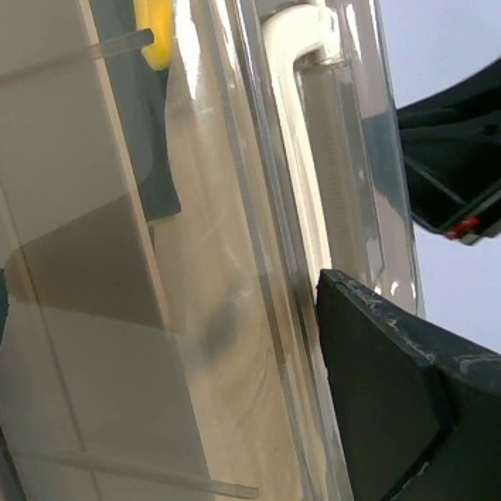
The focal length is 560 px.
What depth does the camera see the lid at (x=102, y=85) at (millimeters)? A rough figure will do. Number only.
137
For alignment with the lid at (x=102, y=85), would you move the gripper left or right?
left
